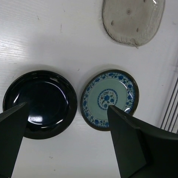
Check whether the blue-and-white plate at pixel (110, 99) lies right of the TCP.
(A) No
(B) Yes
B
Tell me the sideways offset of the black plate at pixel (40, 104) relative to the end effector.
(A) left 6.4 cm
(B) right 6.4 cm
A
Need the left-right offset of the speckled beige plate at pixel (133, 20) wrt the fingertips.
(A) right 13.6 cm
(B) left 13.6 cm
A
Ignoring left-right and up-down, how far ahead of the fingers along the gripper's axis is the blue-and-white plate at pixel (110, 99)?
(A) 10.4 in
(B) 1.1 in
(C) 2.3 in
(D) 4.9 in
D
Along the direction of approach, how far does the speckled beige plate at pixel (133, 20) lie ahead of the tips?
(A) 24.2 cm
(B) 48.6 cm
A
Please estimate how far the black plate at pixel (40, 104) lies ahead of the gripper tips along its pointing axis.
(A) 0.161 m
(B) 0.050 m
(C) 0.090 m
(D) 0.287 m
C
